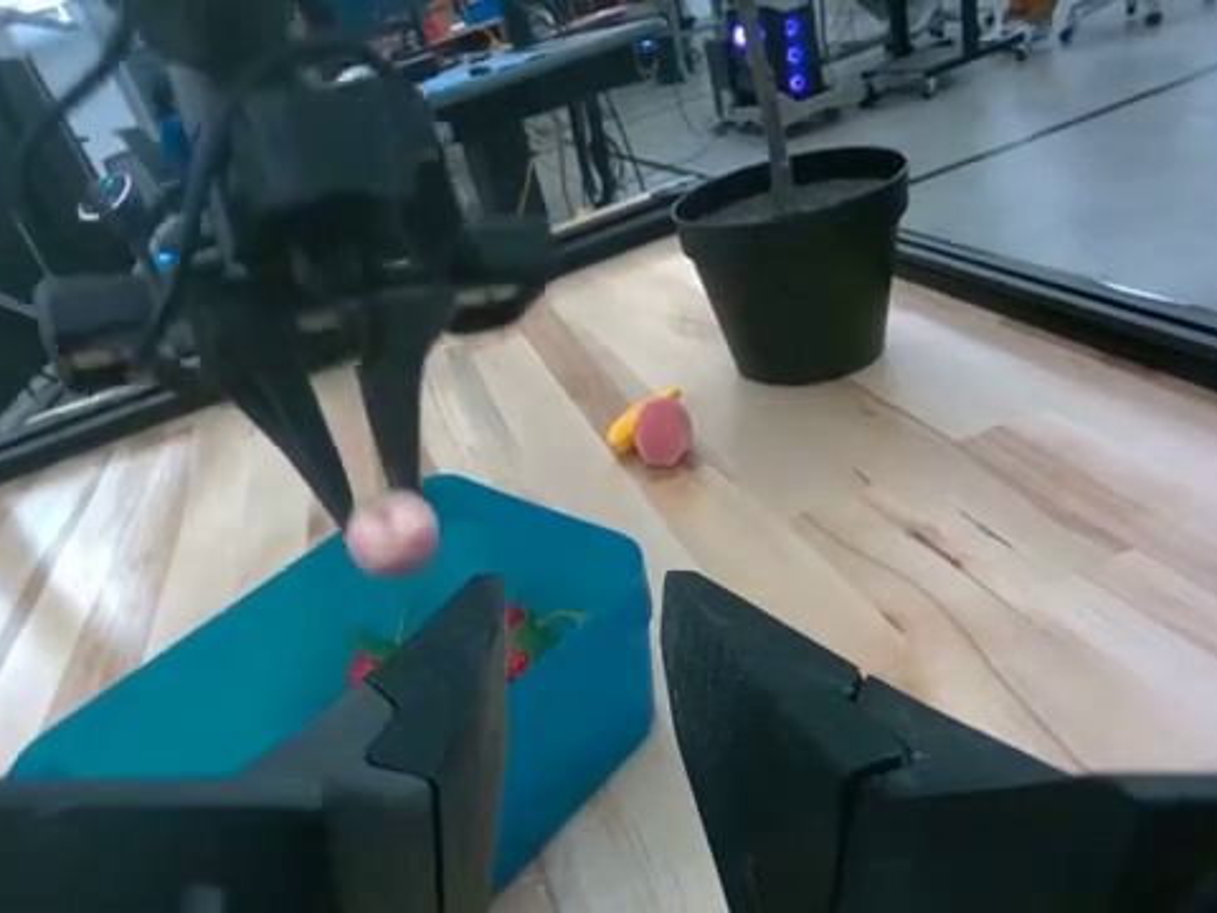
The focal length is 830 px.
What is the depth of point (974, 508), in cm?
32.9
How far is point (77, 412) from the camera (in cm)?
74.1
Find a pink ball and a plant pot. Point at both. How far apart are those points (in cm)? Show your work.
Pink ball: pixel (665, 429), depth ≈ 41.8 cm
Plant pot: pixel (794, 267), depth ≈ 40.9 cm
Offset across the image ≈ 10.2 cm
Depth offset = 41.8 - 40.9 = 0.9 cm
Total distance = √(offset across the image² + depth offset²) = √(10.2² + 0.9²) = 10.2 cm
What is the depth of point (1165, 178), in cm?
254.2
